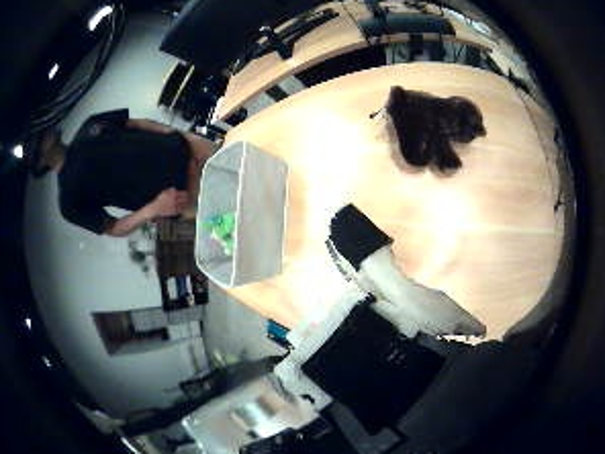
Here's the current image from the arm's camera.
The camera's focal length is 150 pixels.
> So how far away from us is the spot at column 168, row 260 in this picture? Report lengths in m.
That's 1.734 m.
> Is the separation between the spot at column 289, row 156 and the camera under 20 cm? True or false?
False.
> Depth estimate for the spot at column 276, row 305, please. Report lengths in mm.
That's 442 mm.
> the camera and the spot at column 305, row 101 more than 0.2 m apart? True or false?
True.
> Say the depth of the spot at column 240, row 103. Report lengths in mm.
Around 511 mm.
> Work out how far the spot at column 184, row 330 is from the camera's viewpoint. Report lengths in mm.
About 2199 mm.
